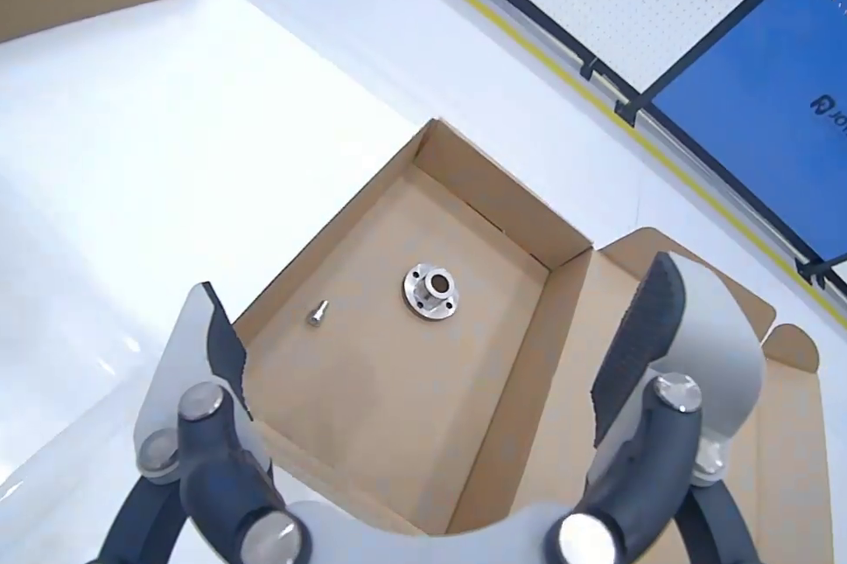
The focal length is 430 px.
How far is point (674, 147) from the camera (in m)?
1.84
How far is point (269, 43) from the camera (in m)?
0.43
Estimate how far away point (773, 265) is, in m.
1.85
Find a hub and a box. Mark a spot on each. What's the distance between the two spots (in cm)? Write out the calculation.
Hub: pixel (427, 286), depth: about 36.4 cm
Box: pixel (467, 407), depth: about 34.5 cm
Gap in the image plane: about 10.2 cm
Depth gap = 36.4 - 34.5 = 1.9 cm
Distance = sqrt(gap in the image plane^2 + depth gap^2) = sqrt(10.2^2 + 1.9^2) = 10.4 cm
